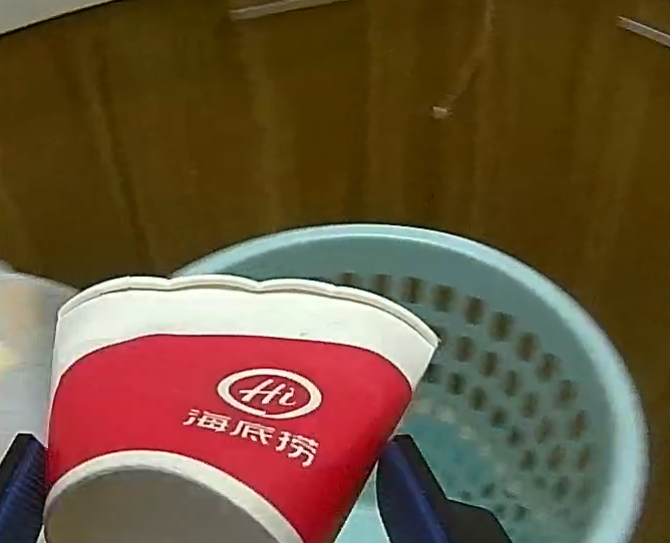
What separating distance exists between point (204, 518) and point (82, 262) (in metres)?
0.533

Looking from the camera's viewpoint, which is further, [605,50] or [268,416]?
[605,50]

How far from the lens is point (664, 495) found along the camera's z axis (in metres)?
0.683

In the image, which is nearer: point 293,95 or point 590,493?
point 590,493

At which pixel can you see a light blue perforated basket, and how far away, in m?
[543, 370], 0.333 m

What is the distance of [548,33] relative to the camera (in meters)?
0.611

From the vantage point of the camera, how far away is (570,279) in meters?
0.731

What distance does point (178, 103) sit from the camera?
54.1cm

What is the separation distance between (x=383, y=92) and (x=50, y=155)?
1.194 feet

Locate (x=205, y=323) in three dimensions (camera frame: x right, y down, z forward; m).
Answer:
(-0.029, 0.012, 0.136)

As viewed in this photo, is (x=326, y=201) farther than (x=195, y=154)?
Yes

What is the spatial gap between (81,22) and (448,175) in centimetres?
50.8

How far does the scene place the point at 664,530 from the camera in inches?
27.33

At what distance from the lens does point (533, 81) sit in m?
0.661

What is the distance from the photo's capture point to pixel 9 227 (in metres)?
0.502

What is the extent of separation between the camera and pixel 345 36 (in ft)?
1.982

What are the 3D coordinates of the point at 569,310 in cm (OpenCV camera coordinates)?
(12.7, 1.9, 31.7)

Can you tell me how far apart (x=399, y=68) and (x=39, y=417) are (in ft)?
1.859
